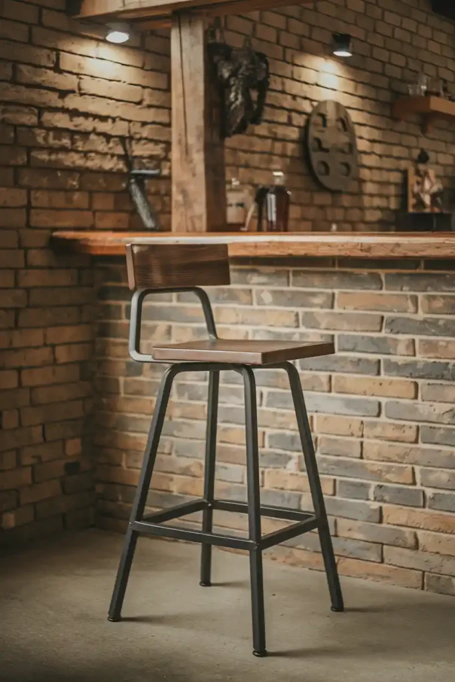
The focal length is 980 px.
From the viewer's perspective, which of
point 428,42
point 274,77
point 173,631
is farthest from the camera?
point 428,42

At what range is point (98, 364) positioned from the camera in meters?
3.87

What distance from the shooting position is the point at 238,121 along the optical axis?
3.86m

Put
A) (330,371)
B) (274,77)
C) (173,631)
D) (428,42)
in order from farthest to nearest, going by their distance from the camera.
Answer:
(428,42)
(274,77)
(330,371)
(173,631)

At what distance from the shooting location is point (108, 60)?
3922mm

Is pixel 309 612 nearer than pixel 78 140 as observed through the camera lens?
Yes

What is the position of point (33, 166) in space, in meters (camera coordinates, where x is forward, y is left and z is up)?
(3.62, 0.72, 0.65)

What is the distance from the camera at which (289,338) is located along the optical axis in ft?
11.0

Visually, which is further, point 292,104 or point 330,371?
point 292,104

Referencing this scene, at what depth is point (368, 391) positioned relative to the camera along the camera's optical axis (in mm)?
3211

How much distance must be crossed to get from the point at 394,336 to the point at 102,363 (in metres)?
1.25

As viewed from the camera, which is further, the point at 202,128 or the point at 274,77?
the point at 274,77

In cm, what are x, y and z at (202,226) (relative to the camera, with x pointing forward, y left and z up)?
(381, 10, 45)

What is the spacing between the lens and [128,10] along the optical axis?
371 centimetres

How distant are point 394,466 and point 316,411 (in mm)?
324

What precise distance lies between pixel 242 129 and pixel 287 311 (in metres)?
0.98

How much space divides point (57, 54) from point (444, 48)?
160 inches

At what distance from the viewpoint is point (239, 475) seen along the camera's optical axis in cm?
349

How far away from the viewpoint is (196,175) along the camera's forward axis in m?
3.81

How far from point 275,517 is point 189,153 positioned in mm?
1512

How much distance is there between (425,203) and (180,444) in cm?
355

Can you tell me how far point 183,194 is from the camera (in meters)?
3.84

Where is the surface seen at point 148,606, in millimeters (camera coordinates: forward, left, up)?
(2992, 242, -812)
